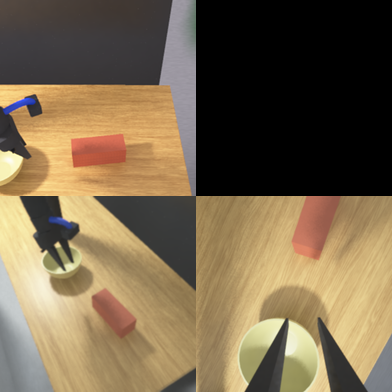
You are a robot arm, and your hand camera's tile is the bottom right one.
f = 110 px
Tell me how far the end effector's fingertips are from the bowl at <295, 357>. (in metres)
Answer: 0.145 m
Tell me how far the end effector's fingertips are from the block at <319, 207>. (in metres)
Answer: 0.183 m
